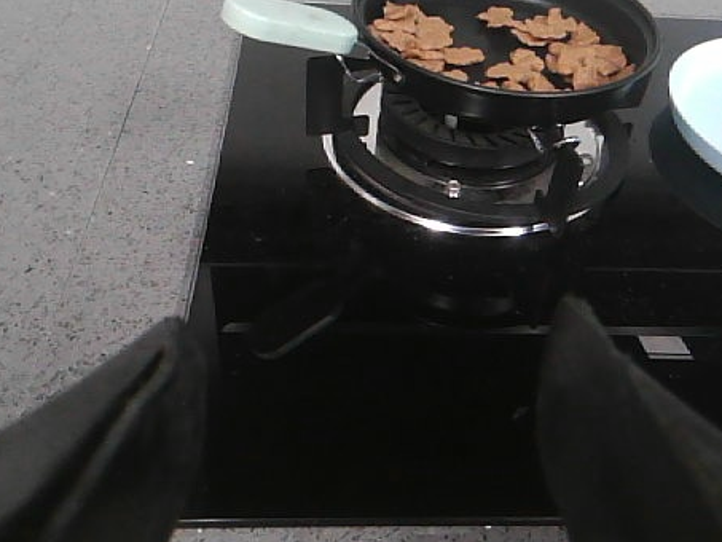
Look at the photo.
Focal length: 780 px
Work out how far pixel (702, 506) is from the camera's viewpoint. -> 7.9 cm
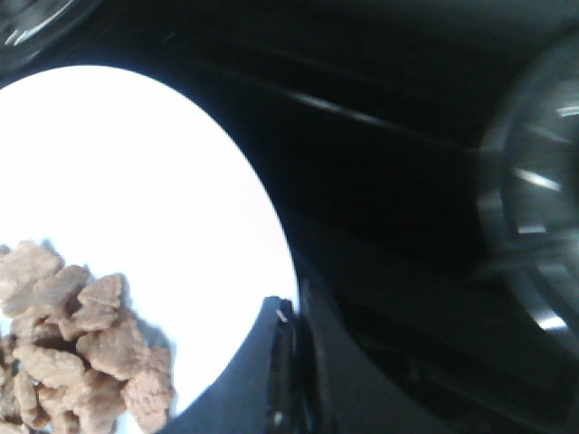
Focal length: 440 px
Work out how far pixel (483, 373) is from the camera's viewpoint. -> 17.5 cm
